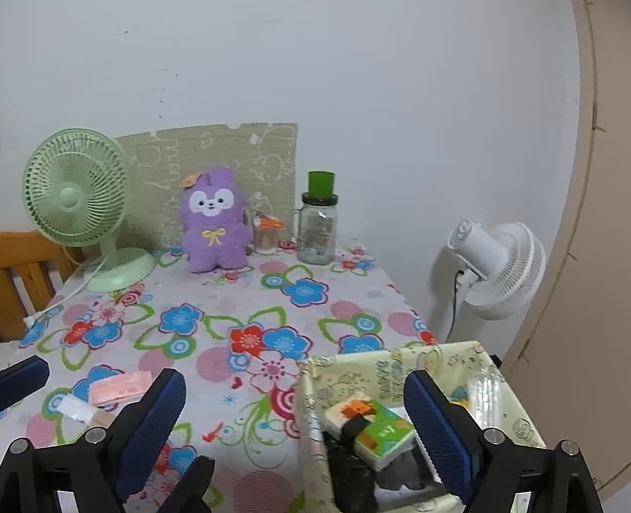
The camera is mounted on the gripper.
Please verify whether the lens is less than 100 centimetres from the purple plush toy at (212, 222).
Yep
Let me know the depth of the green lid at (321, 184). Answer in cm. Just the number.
56.8
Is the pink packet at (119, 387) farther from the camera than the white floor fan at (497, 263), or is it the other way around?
white floor fan
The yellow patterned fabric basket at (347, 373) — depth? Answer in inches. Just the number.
10.4
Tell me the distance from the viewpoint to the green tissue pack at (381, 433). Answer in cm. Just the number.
21.5
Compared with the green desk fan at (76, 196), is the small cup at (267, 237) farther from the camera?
Yep
